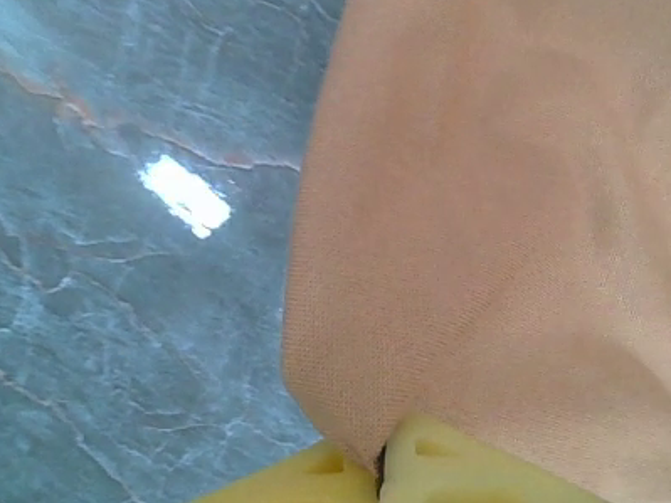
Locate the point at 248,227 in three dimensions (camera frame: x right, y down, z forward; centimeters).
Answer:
(-1.9, -0.5, 14.5)

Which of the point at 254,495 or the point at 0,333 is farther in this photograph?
the point at 0,333

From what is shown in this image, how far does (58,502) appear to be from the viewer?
179 mm

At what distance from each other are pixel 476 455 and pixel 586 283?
0.242ft

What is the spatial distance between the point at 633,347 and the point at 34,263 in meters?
0.135

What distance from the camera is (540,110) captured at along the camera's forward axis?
0.421 feet

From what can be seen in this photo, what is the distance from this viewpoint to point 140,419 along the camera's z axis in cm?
16.7

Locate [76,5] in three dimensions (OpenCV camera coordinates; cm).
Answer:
(-5.3, -5.0, 13.4)

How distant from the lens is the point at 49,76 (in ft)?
0.461

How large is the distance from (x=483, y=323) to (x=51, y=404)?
107mm

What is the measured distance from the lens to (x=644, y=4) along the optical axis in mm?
118

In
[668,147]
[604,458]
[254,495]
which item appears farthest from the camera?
[604,458]

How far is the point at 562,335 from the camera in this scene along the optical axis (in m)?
0.141

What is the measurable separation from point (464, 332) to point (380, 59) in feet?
0.200

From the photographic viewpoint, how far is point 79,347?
16.2cm

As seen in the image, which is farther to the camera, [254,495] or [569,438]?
[569,438]

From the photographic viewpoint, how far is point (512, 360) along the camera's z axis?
144mm

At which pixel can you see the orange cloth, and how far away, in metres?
(597, 142), 0.128 metres
